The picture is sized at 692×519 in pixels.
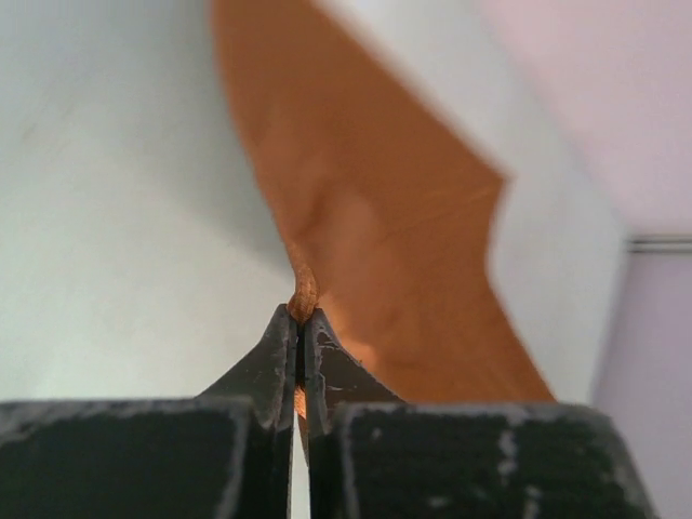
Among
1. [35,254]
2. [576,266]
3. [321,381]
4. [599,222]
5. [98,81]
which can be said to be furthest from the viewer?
[599,222]

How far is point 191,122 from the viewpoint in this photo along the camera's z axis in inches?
15.15

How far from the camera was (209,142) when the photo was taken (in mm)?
396

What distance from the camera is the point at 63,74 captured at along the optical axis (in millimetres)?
322

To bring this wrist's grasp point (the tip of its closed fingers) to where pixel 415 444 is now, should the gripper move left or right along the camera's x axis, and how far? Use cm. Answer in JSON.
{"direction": "right", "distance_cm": 1.8}

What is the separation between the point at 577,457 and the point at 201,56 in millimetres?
427

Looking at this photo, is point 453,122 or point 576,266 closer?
point 453,122

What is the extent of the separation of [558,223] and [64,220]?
28.38 inches

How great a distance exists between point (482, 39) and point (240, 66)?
0.391m

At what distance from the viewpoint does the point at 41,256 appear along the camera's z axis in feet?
1.032

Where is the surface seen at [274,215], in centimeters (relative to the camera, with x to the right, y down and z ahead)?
(-6.8, -4.1, 43.4)

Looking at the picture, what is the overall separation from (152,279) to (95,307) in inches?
1.89

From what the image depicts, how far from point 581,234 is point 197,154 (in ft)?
2.295

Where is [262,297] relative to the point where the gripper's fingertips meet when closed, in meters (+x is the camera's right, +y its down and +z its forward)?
(-0.066, 0.018, 0.283)

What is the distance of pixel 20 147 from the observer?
30.5 centimetres

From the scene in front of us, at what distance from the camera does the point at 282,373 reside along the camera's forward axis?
0.293 feet

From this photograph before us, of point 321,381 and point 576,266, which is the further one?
point 576,266

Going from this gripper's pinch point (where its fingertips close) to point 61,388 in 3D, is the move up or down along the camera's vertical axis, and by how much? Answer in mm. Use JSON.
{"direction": "down", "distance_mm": 77}

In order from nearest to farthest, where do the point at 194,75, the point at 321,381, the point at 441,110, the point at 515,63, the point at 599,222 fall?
the point at 321,381 → the point at 194,75 → the point at 441,110 → the point at 515,63 → the point at 599,222

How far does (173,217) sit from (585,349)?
2.506 feet

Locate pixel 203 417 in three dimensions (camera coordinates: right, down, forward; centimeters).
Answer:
(-1.0, 1.2, 3.3)

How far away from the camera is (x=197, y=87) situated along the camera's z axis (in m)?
0.388

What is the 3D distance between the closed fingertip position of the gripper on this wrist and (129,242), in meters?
0.260

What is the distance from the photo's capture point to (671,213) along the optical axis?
883 millimetres

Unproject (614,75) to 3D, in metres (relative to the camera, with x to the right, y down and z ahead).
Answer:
(0.367, -0.253, 0.665)

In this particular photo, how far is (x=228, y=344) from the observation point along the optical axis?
41.0 cm

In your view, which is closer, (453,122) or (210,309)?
(210,309)
